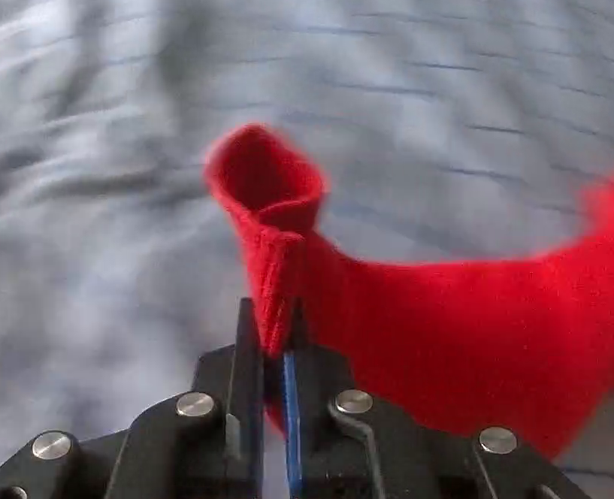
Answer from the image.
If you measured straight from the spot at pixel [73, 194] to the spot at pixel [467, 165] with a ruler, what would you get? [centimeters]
22.2
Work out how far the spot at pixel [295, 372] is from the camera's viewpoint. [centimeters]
8.8
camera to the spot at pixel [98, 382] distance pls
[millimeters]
175
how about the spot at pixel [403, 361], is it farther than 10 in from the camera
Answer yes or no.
No.
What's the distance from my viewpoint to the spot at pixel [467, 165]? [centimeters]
26.1
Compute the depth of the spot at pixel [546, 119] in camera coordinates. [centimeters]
30.3
